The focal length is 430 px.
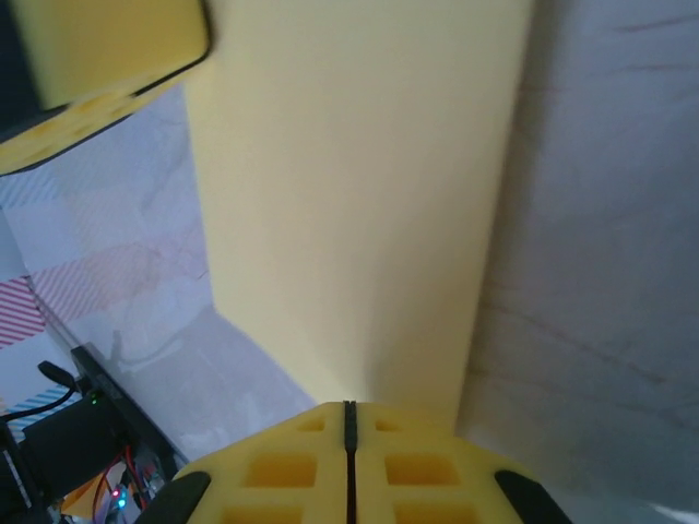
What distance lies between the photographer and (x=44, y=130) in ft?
0.270

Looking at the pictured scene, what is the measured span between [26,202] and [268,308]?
338 millimetres

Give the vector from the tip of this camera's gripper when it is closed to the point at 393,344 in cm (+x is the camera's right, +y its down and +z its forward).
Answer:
(0.9, -1.7, 0.2)

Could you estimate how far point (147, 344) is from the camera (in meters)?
0.240

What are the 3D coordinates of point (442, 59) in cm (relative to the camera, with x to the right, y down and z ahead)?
(1.5, -3.1, 6.4)

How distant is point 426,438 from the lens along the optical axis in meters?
0.072

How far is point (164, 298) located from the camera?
0.193 metres

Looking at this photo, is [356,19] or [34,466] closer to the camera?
[356,19]

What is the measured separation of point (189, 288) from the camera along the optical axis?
167 millimetres

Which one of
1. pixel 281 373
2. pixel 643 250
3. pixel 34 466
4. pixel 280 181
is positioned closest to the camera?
pixel 643 250

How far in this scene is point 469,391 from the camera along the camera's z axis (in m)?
0.084

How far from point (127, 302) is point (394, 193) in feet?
0.689

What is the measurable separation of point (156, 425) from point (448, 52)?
12.43 inches

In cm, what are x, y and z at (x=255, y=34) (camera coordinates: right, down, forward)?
(-1.9, -4.9, 9.1)

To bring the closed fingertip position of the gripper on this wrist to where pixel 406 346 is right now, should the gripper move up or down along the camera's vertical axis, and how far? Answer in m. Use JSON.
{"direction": "up", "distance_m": 0.017}

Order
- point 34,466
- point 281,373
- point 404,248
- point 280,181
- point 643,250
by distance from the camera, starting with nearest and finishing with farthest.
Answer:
point 643,250 → point 404,248 → point 280,181 → point 281,373 → point 34,466

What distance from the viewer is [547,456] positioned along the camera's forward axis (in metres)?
0.077

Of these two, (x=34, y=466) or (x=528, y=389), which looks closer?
(x=528, y=389)

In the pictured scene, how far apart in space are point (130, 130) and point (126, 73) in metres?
0.082

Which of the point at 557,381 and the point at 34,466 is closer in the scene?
the point at 557,381

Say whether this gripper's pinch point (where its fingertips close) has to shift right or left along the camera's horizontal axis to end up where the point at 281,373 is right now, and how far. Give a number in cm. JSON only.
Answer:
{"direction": "left", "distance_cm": 2.2}

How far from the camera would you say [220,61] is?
0.103 meters

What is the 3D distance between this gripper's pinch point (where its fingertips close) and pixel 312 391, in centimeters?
3.7

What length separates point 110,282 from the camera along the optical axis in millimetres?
249

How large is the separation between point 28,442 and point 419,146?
1.239 feet

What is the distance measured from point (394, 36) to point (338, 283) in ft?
0.175

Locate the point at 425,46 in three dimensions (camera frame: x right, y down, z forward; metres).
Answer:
(0.012, -0.033, 0.066)
